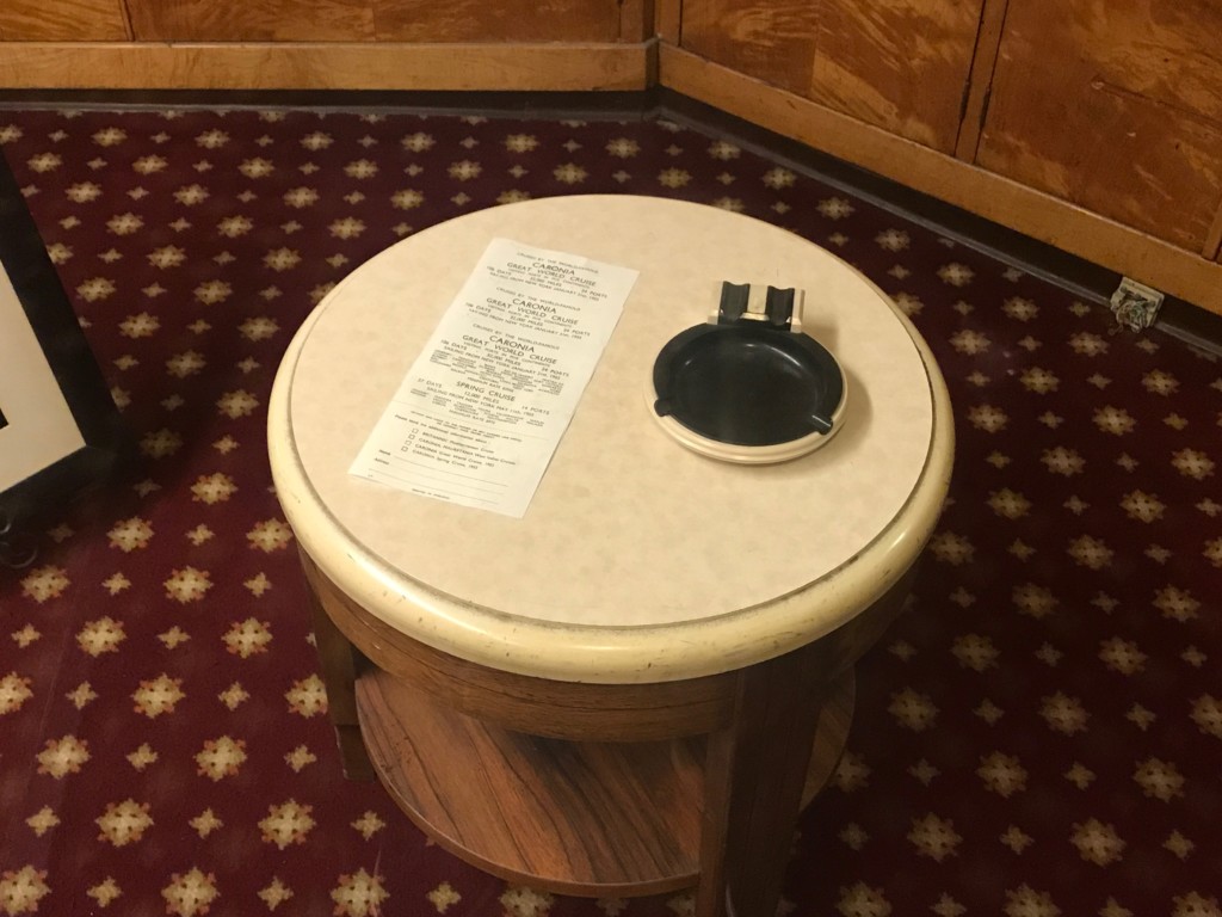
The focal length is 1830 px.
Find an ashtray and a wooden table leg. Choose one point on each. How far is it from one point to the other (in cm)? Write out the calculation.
Ashtray: pixel (750, 380), depth ≈ 139.1 cm
Wooden table leg: pixel (339, 682), depth ≈ 155.7 cm
Gap in the image plane ≈ 41.8 cm
Depth gap = 155.7 - 139.1 = 16.6 cm
Straight-line distance = √(gap in the image plane² + depth gap²) = √(41.8² + 16.6²) = 45.0 cm
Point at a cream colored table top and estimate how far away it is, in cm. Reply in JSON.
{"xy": [616, 471], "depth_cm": 133.1}
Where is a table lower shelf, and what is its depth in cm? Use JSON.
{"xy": [554, 794], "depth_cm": 153.1}
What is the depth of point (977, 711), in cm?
172.2
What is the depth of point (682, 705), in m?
1.262
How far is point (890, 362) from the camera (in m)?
1.412
